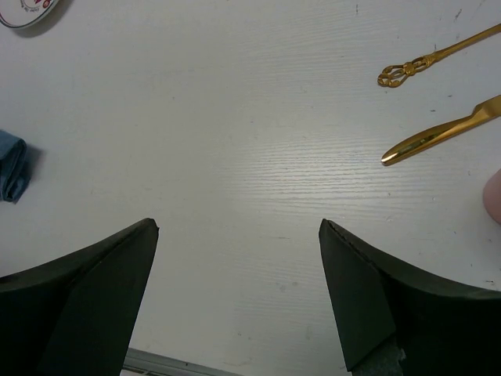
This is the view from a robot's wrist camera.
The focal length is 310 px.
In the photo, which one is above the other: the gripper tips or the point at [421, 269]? the gripper tips
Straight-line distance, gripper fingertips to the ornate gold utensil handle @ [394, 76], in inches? 11.1
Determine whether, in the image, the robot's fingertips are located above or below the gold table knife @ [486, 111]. below
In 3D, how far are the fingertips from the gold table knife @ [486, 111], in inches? 11.6
